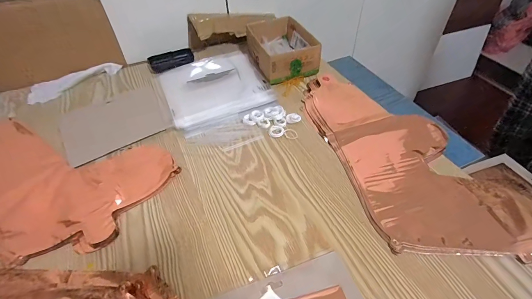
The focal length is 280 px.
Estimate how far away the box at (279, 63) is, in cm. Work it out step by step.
Edges: (248, 49), (321, 49)
Actual size ~ 18.0 cm
Apparent size = 321 - 248 = 73 px
Depth = focal length * actual size / apparent size = 280 * 18.0 / 73 = 69.0 cm
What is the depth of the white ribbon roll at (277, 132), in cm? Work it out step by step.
Edges: (268, 131), (285, 131)
Actual size ~ 3.2 cm
Apparent size = 285 - 268 = 17 px
Depth = focal length * actual size / apparent size = 280 * 3.2 / 17 = 52.7 cm
